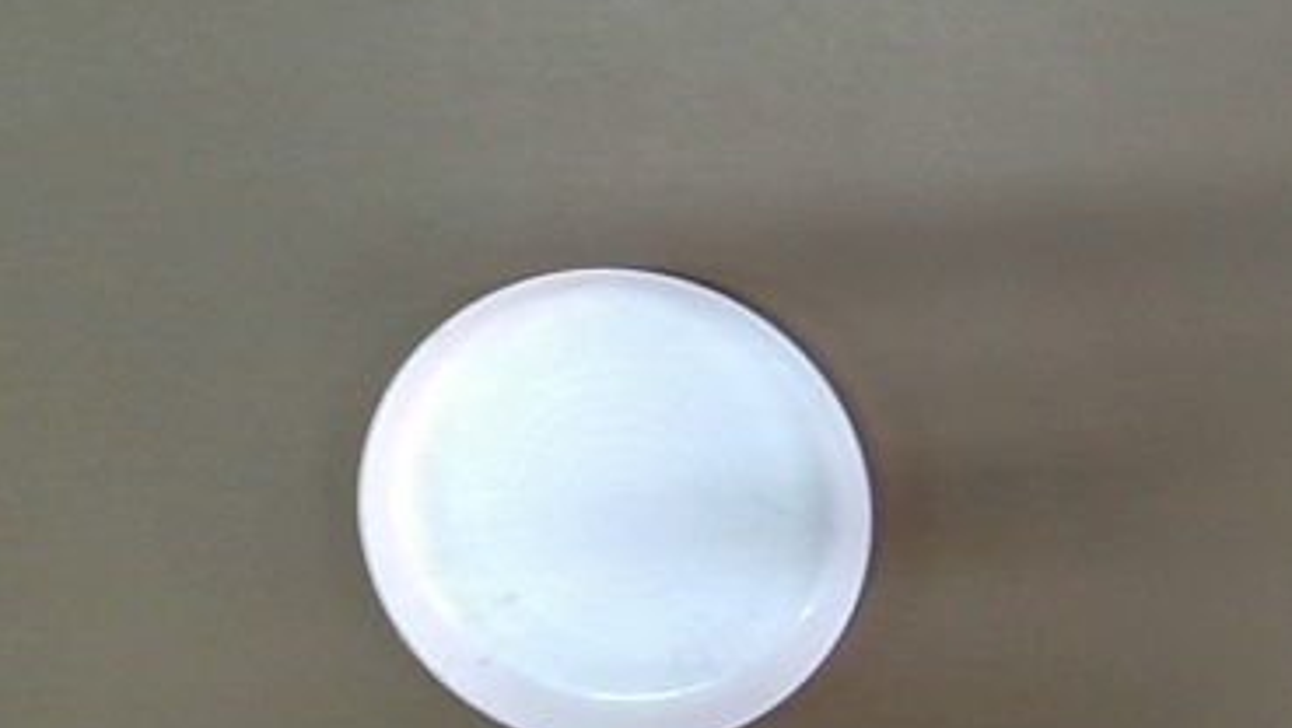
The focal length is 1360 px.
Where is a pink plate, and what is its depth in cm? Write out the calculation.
Pixel: (614, 509)
Edge pixels: (358, 512), (873, 512)
Apparent span = 873 − 358 = 515 px
Actual span ≈ 18.7 cm
Distance from the camera = focal length × actual span / apparent span = 1360 × 18.7 / 515 = 49.4 cm
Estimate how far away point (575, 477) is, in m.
0.505
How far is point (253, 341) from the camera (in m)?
0.495
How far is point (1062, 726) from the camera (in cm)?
53.0
